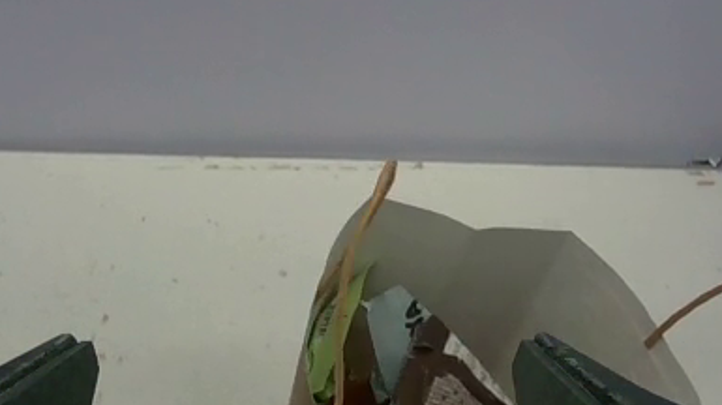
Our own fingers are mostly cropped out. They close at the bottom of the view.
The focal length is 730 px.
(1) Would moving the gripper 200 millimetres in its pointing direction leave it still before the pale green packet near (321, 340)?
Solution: No
